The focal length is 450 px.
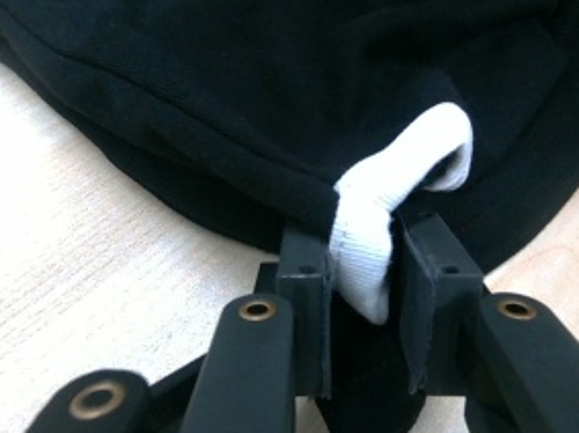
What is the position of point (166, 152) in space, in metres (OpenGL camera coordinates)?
(-0.028, 0.015, -0.106)

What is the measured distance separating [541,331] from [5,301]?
116 millimetres

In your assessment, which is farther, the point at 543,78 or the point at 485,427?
the point at 543,78

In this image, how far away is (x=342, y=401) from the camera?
0.084m

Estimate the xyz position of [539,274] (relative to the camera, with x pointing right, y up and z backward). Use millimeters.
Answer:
(68, -16, -116)

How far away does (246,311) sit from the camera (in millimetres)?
71

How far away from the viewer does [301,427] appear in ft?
0.270

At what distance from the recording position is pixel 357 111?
13.3 cm

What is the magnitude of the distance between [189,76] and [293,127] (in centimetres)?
3.0

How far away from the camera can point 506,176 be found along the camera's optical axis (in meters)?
0.123

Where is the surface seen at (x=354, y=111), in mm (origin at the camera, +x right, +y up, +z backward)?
(20, 32, -132)

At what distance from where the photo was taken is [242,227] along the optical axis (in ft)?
0.338

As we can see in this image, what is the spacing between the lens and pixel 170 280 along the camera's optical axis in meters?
0.118

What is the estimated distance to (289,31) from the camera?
15.6 cm

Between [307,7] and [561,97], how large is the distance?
0.100 metres

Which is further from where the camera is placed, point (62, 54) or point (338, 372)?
point (62, 54)

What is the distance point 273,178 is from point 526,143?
0.297 ft

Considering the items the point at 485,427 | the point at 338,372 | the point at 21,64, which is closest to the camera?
the point at 485,427

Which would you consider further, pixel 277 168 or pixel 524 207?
pixel 524 207

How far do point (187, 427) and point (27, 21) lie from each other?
0.111 m

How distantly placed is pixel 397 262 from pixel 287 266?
0.027 meters

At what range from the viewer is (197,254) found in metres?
0.115

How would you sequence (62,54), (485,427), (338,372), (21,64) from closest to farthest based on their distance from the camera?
(485,427) < (338,372) < (62,54) < (21,64)
